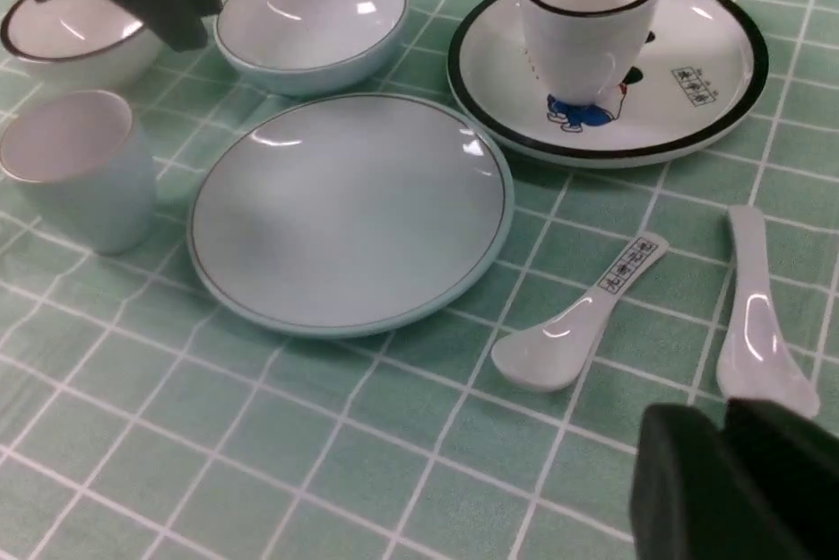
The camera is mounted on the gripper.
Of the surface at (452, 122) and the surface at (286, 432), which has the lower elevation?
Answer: surface at (286, 432)
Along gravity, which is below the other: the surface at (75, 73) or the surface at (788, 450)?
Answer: surface at (75, 73)
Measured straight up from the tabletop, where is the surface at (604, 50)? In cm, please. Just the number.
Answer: 5.7
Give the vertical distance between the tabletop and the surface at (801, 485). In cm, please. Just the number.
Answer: 24.6
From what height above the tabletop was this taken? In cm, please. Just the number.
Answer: 34.4
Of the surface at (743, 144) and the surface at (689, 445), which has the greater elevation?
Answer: surface at (689, 445)
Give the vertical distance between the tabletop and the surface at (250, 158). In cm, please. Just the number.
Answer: 1.6
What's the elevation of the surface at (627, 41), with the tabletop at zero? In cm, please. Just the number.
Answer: 6.0
